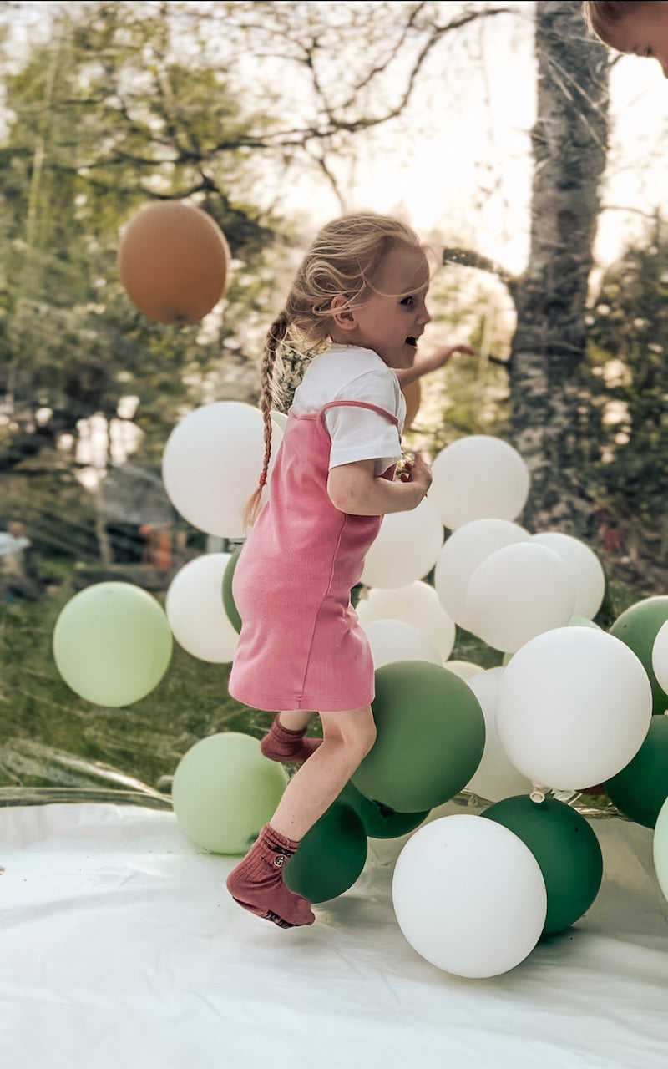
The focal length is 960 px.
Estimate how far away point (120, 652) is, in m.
2.20
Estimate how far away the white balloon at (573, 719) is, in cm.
149.2
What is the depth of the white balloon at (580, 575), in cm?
220.5
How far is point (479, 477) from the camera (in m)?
2.27
